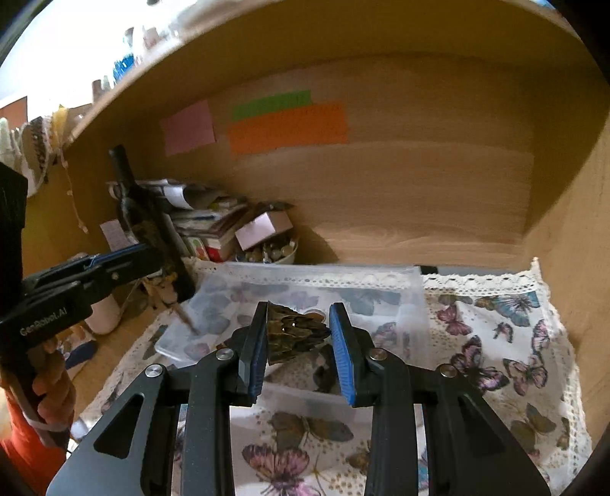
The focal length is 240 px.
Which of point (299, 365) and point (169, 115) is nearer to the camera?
point (299, 365)

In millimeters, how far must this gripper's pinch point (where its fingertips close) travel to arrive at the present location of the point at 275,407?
142

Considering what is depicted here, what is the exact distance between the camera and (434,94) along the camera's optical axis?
9.15 inches

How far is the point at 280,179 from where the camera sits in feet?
1.275

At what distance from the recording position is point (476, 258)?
1.084ft

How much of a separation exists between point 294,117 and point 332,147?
77 mm

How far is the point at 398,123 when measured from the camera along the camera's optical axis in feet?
0.909

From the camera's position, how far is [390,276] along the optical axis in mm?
335

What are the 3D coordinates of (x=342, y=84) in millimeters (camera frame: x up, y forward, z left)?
(241, 271, -62)

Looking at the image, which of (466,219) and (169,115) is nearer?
(466,219)

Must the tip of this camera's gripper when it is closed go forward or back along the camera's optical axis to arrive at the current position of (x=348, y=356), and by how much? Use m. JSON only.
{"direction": "back", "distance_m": 0.050}

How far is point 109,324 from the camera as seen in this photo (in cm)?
32.7

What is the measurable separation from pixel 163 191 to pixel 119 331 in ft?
0.904

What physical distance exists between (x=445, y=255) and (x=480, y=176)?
149 mm

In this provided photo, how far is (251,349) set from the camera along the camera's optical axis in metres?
0.082

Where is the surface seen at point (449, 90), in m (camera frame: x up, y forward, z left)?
(0.227, 0.218, -0.209)

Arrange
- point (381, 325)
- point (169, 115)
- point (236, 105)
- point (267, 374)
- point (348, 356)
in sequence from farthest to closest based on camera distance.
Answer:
1. point (169, 115)
2. point (236, 105)
3. point (381, 325)
4. point (267, 374)
5. point (348, 356)

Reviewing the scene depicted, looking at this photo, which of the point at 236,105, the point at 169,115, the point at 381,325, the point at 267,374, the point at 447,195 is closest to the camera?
the point at 267,374

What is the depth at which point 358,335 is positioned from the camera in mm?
93

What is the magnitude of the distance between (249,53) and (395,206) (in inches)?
11.75

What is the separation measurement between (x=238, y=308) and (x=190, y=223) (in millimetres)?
155

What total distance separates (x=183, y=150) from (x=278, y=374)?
1.455 feet

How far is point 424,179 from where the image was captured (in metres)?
0.307

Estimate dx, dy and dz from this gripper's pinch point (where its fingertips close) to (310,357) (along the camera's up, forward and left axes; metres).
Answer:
(-0.083, 0.122, -0.011)

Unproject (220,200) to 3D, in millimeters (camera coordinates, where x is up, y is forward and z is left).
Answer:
(95, 405, 142)

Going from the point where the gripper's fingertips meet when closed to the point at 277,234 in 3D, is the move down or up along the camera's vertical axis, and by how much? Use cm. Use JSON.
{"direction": "up", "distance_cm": 6.7}

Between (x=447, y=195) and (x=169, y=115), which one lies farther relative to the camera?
(x=169, y=115)
